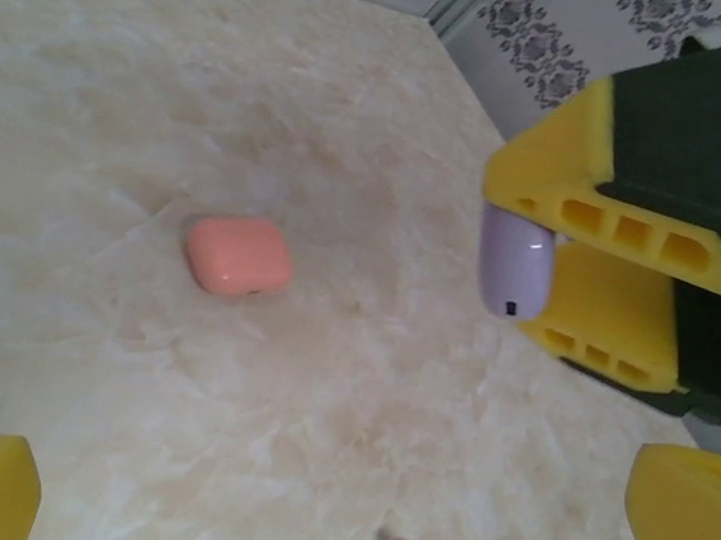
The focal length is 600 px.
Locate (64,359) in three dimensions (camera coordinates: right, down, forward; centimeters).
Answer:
(-12.7, 3.8, 24.7)

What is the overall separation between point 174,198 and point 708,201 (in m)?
0.275

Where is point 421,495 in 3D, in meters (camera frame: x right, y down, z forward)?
(0.034, 0.128, 0.343)

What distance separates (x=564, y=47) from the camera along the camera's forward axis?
0.725 m

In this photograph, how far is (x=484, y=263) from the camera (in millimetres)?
169

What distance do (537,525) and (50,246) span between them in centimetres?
34.0

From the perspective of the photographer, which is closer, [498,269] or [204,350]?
[498,269]

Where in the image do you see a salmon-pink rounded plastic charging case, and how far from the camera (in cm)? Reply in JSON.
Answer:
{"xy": [237, 255], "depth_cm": 31.4}

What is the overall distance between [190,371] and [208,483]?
53mm

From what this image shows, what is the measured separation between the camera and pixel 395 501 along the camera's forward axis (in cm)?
32.9

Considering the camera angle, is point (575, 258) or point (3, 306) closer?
point (575, 258)

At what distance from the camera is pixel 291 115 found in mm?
450

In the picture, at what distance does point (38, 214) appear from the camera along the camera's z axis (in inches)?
10.70

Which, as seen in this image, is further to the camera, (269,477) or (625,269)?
(269,477)

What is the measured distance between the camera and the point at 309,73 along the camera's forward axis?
1.638 feet

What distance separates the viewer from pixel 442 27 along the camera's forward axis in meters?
0.803

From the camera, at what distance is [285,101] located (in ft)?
1.492

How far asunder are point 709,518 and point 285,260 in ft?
0.913
